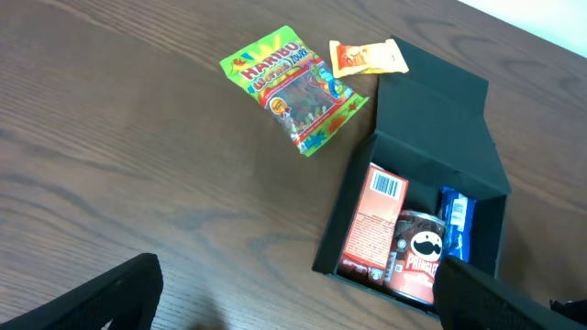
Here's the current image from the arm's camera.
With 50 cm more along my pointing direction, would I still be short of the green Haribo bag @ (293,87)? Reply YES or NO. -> NO
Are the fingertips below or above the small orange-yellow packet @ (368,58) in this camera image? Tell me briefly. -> The fingertips appear below the small orange-yellow packet @ (368,58) in the camera image.
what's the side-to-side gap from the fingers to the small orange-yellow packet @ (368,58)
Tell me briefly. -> Just about 11.3 cm to the right.
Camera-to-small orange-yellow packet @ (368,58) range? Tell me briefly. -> Approximately 46.7 cm.
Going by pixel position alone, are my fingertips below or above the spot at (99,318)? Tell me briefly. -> In the 2D image, the fingertips are above the spot at (99,318).
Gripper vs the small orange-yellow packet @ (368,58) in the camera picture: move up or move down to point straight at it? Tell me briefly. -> Go up.
